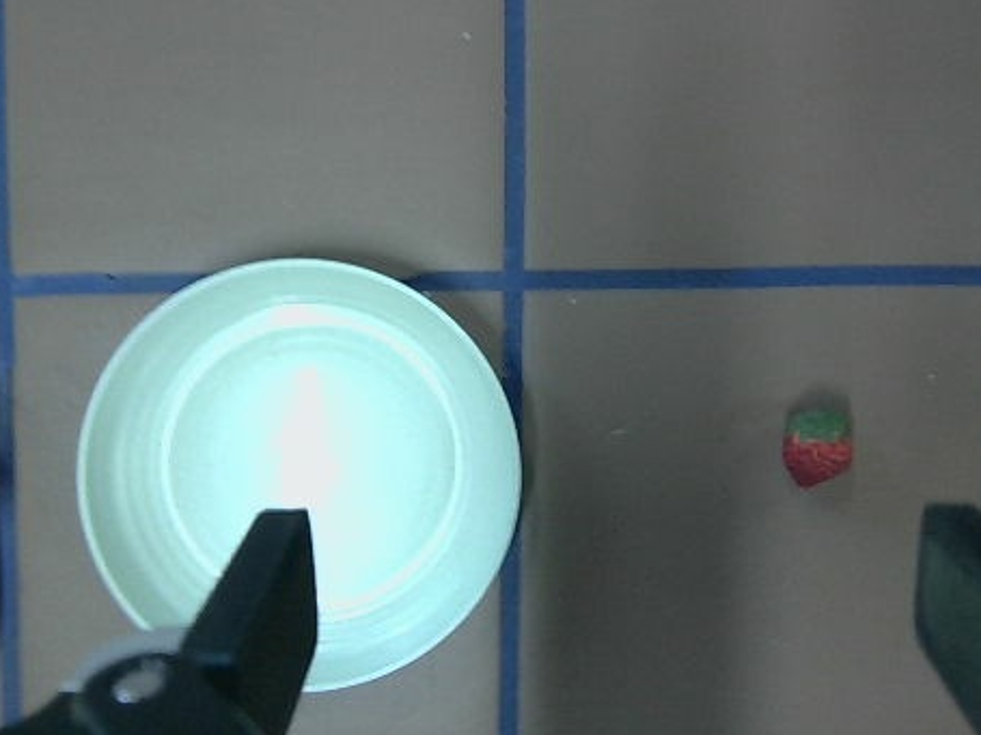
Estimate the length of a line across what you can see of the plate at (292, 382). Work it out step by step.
Real size ≈ 19.4 cm
Opposite edges: (96, 389), (508, 543)
Size in pixels = √((508 - 96)² + (543 - 389)²) = 440 px
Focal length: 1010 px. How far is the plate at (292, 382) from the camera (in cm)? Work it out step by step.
Distance from the camera = focal length · real size / size in pixels = 1010 · 19.4 / 440 = 44.5 cm
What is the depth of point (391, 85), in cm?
46.1
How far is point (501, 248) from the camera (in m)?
0.469
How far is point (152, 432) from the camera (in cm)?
46.1
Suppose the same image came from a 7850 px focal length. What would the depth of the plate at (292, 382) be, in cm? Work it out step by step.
Distance from the camera = focal length · real size / size in pixels = 7850 · 19.4 / 440 = 346.1 cm
